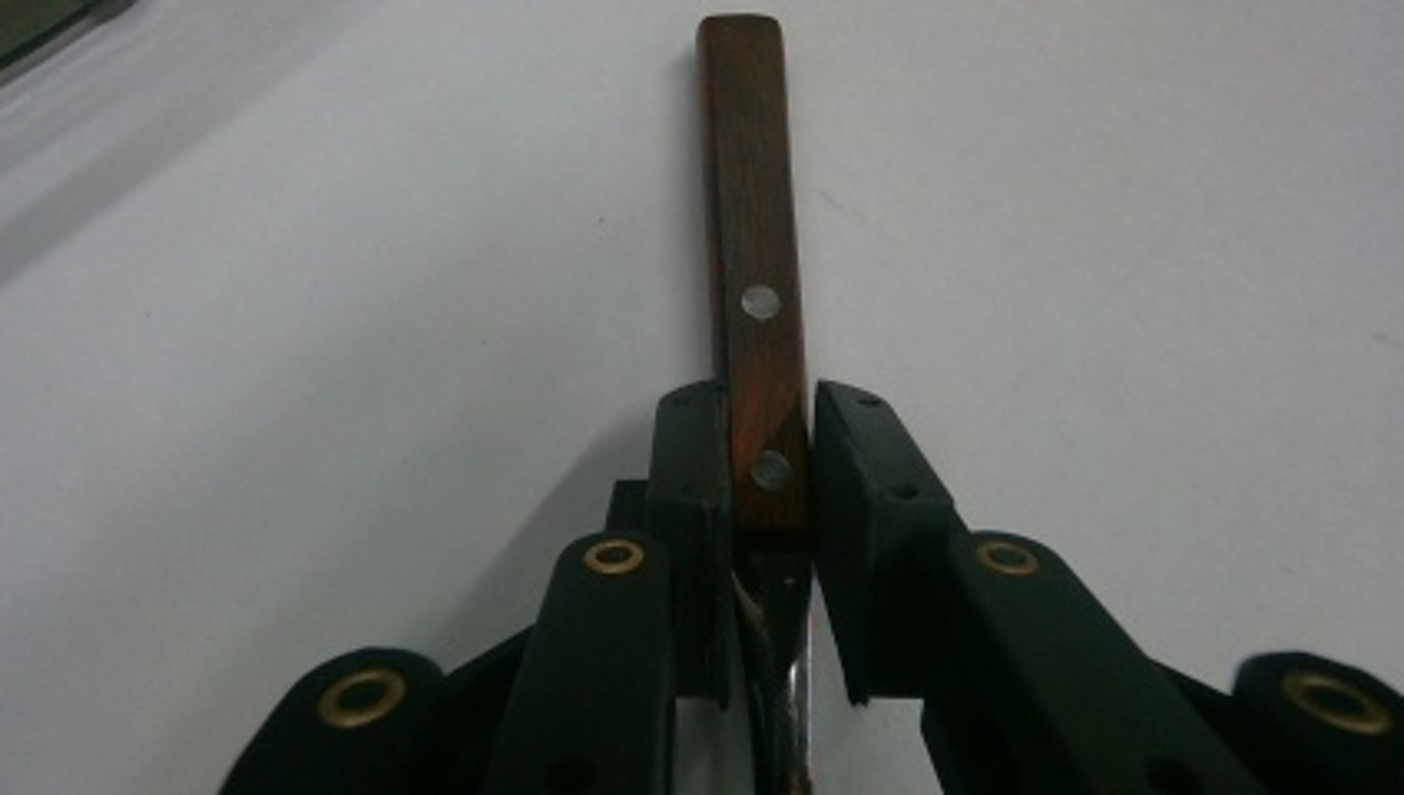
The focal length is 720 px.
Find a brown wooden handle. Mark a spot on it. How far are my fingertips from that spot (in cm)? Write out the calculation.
Where the fingertips would meet: at (767, 438), depth ~ 11.2 cm
Brown wooden handle: at (756, 326), depth ~ 9.6 cm
Ahead = object depth - fingertip depth = 9.6 - 11.2 = -1.6 cm
Right of the fingertips ~ -0.3 cm
Down from the fingertips ~ -1.6 cm
Total distance = sqrt(ahead**2 + right**2 + down**2) = sqrt((-1.6)**2 + (-0.3)**2 + (-1.6)**2) = 2.3 cm
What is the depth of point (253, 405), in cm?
10.7
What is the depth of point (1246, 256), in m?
0.136
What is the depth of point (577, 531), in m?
0.105
